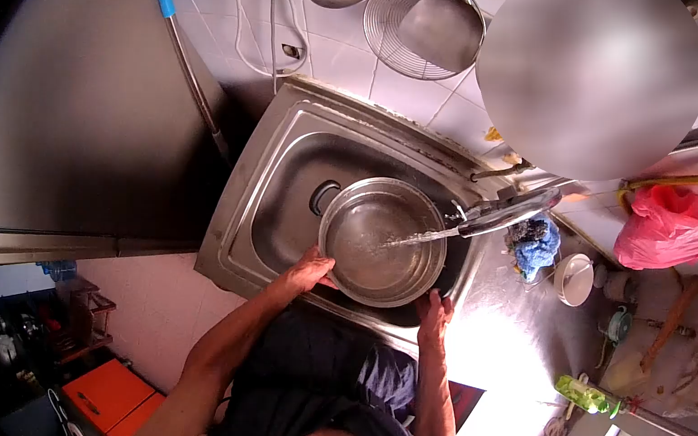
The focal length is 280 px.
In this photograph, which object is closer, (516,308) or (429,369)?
(429,369)

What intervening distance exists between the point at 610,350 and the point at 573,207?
1.954ft

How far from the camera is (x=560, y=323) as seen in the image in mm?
630

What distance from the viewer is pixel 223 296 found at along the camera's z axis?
4.403 ft

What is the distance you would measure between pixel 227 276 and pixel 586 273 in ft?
3.26

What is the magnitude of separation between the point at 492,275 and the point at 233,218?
666 mm

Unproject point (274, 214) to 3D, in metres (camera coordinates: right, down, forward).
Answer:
(-0.208, -0.012, 0.752)

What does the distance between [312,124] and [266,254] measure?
35.9 cm

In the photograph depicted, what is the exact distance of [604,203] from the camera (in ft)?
1.43

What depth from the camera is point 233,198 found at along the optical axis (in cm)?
64.2

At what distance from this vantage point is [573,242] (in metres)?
0.66

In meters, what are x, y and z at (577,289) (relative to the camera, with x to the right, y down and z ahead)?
(0.664, 0.197, 0.589)

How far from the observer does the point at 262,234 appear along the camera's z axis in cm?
73.9

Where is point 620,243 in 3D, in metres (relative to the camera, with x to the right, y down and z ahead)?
(0.579, 0.037, 0.380)

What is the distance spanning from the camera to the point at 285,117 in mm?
660

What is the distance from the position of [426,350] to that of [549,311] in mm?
460

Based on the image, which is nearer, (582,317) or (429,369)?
(429,369)

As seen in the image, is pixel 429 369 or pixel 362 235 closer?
pixel 429 369

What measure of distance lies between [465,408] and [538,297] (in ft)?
1.35

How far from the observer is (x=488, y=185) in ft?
2.11

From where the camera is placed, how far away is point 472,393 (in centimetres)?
67.3
